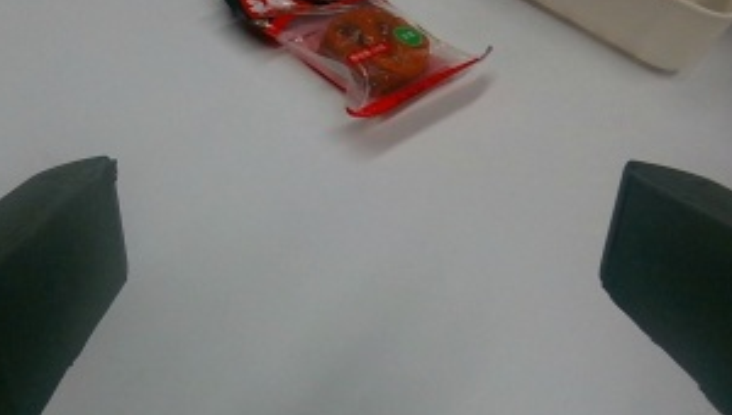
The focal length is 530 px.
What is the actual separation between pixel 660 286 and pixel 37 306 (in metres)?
0.087

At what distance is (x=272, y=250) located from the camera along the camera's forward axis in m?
0.216

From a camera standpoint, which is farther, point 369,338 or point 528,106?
point 528,106

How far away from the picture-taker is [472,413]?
19.2cm

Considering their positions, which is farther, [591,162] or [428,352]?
[591,162]

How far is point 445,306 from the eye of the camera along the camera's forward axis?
0.717 ft

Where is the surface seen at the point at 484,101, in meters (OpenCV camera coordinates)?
(0.069, -0.063, 0.317)

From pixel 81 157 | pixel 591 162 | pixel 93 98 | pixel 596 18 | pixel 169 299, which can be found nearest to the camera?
pixel 169 299

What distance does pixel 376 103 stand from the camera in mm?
267

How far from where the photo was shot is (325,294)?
0.209m

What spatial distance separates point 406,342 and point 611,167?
173 millimetres

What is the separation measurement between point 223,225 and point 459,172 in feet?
0.403

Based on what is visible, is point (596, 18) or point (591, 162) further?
point (596, 18)

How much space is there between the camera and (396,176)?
26.0 cm

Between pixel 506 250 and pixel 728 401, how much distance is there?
0.175m

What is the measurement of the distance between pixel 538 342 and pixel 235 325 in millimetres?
120

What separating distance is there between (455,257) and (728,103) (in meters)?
0.270

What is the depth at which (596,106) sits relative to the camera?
34.0 centimetres

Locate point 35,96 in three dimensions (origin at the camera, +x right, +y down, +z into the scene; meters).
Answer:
(-0.157, -0.053, 0.239)

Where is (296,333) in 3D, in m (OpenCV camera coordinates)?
(-0.026, 0.047, 0.195)

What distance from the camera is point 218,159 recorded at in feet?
0.788

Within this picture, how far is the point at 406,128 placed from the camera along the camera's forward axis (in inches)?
11.22

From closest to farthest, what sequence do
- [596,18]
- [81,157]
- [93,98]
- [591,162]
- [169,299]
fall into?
[169,299], [81,157], [93,98], [591,162], [596,18]
